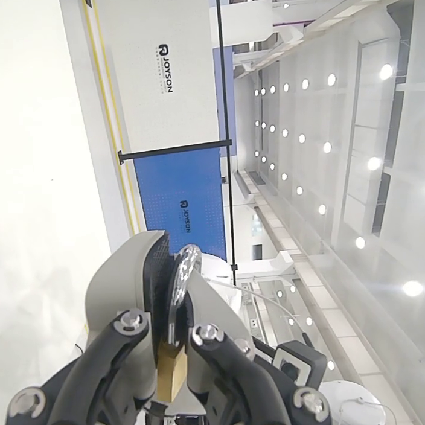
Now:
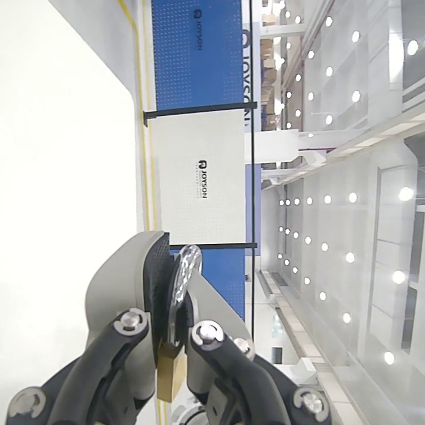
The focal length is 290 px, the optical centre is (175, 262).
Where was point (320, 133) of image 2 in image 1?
[297, 2]
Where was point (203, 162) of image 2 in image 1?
[163, 47]
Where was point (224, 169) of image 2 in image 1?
[189, 56]
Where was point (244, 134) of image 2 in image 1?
[209, 9]
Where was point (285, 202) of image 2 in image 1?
[260, 91]
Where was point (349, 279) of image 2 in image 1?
[325, 170]
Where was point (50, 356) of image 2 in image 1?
[2, 279]
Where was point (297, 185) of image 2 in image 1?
[272, 69]
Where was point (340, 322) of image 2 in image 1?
[315, 214]
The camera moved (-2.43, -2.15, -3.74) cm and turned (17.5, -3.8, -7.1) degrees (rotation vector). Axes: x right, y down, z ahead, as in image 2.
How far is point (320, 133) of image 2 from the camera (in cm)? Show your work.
Match in image 1: (297, 2)
Lens distortion: too large to triangulate
Depth ≈ 986.1 cm
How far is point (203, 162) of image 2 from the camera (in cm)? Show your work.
Match in image 1: (163, 47)
Lens distortion: too large to triangulate
Depth ≈ 303.2 cm
